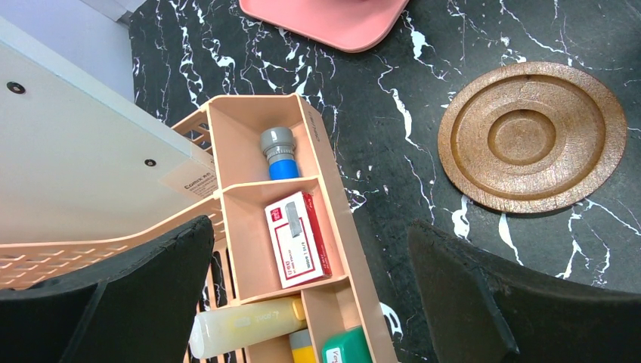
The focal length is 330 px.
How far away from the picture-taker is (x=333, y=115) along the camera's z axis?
0.313 meters

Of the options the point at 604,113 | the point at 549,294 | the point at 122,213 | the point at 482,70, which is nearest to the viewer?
the point at 549,294

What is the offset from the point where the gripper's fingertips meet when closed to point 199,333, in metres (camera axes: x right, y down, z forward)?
(-0.057, 0.059, 0.018)

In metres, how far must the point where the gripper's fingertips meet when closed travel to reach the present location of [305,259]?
0.105

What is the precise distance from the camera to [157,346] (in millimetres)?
97

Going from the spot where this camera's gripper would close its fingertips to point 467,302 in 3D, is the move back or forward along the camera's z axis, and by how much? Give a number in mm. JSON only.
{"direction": "back", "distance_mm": 57}

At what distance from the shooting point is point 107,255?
28.3 centimetres

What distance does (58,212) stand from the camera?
0.275 m

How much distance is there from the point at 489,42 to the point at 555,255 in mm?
166

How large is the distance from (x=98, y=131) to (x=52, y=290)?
0.185 m

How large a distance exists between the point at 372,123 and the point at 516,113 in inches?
4.36

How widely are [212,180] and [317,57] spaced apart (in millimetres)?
169

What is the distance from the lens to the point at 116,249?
0.279m

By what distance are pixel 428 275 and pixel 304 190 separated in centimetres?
15.7

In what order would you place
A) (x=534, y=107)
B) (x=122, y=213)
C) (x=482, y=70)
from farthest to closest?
(x=122, y=213) > (x=482, y=70) > (x=534, y=107)

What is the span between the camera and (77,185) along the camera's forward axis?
0.825 feet

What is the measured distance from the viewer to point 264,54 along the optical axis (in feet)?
1.240

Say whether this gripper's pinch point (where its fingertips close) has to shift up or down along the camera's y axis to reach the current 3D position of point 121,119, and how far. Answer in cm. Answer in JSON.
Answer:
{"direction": "up", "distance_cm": 6.0}

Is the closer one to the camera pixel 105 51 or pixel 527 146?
pixel 527 146

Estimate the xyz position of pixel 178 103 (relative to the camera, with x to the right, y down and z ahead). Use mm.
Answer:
(-182, -108, 437)

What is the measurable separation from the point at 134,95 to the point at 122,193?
30.0 centimetres

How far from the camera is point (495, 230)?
8.93 inches

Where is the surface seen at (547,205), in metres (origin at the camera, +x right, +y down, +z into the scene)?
(0.150, 0.013, 0.207)

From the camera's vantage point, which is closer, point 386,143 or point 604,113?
point 604,113

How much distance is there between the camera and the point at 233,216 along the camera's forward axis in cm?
23.9

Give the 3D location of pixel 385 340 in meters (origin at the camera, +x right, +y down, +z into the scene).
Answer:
(0.051, 0.113, 0.235)

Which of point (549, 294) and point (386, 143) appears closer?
point (549, 294)
